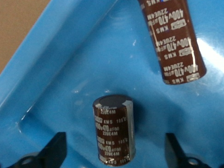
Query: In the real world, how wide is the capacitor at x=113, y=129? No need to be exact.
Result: 27 mm
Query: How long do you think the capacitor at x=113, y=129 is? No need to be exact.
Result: 52 mm
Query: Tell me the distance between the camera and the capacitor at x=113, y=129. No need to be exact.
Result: 121 mm
